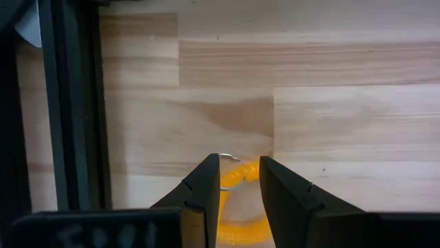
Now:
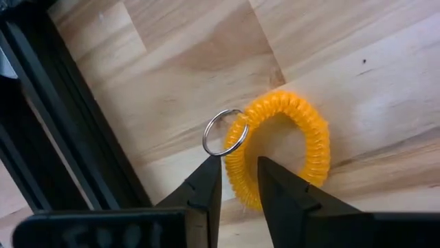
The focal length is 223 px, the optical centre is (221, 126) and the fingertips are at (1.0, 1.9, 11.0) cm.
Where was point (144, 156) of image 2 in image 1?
[128, 167]
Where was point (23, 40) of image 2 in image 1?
[69, 20]
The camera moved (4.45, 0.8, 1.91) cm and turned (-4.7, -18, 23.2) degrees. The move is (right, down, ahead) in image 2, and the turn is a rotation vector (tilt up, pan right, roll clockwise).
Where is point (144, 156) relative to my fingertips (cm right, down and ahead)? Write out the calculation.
In image 1: (128, 167)
Lens distortion: small
Corrected for the turn = (128, 167) rotated by (4.7, 18, -23.2) degrees = (220, 164)
Parallax in x = 220 - 144 = 76 px
Pixels from centre = 220 - 221 = -1 px
Depth = (focal length × move right - pixels from centre × move ahead) / parallax = (223 × 4.45 - (-1) × 1.91) / 76 = (992.35 - (-1.91)) / 76 = 994.26 / 76 = 13.1 cm
Right of the camera = (x - centre x) × depth / focal length = (144 - 221) × 13.1 / 223 = -4.5 cm
Down from the camera = (y - centre y) × depth / focal length = (156 - 126) × 13.1 / 223 = 1.8 cm
From the fingertips = (right, down, depth) - fingertips = (-4.5, 1.8, 13.1) - (1.0, 1.9, 11.0) = (-5.5, -0.1, 2.1) cm
Between the fingers? no
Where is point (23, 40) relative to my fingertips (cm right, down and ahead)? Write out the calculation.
In image 1: (69, 20)
Lens distortion: small
Corrected for the turn = (69, 20) rotated by (4.7, 18, -23.2) degrees = (125, 64)
Parallax in x = 125 - 23 = 102 px
Pixels from centre = 125 - 221 = -96 px
Depth = (focal length × move right - pixels from centre × move ahead) / parallax = (223 × 4.45 - (-96) × 1.91) / 102 = (992.35 - (-183.36)) / 102 = 1175.71 / 102 = 11.5 cm
Right of the camera ≈ -10.4 cm
Down from the camera ≈ -4.5 cm
From the fingertips = (right, down, depth) - fingertips = (-10.4, -4.5, 11.5) - (1.0, 1.9, 11.0) = (-11.4, -6.4, 0.5) cm
Between the fingers? no
